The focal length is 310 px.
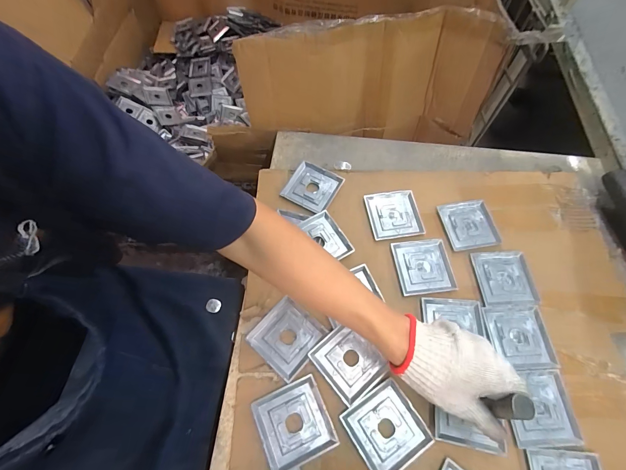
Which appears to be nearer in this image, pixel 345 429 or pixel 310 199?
pixel 345 429

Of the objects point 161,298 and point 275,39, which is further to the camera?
point 275,39

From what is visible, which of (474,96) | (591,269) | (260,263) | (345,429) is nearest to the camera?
(260,263)

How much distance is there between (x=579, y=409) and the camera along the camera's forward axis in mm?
425

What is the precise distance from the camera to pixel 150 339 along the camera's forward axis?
1.446ft

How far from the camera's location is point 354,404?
418mm

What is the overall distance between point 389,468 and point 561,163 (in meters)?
0.620

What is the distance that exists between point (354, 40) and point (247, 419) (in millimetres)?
685

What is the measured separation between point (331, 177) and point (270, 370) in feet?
1.145

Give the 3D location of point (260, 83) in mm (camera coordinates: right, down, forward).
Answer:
(-115, -334, 685)

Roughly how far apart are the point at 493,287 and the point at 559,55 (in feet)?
2.124

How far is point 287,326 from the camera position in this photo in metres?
0.465

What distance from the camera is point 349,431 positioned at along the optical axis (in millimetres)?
404

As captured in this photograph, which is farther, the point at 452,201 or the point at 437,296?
the point at 452,201

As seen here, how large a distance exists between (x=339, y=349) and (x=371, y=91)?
22.62 inches

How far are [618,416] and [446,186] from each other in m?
0.407

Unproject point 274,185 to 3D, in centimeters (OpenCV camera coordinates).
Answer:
(-7.2, -9.3, 58.2)

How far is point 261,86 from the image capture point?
0.689 m

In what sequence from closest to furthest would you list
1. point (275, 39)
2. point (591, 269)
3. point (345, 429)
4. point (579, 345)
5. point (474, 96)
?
point (345, 429), point (579, 345), point (591, 269), point (275, 39), point (474, 96)

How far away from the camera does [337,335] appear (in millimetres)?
452

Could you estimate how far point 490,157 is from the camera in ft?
2.026

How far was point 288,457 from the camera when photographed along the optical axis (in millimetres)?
390

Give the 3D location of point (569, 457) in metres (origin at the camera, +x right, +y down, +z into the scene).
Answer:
(0.330, 0.285, 0.398)
